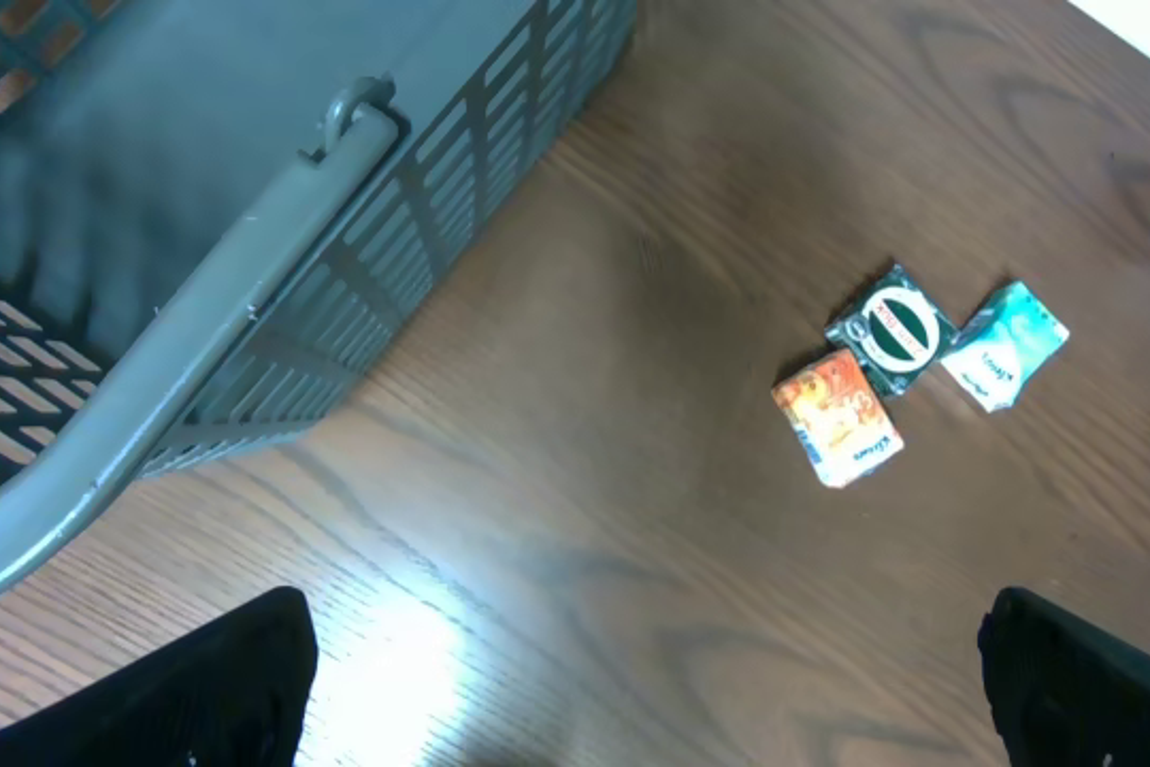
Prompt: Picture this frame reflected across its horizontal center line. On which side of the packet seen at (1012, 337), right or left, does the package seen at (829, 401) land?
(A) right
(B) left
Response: (B)

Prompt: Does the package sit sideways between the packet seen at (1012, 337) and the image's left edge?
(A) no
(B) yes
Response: (B)

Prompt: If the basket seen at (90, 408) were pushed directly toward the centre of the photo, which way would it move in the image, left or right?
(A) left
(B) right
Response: (B)

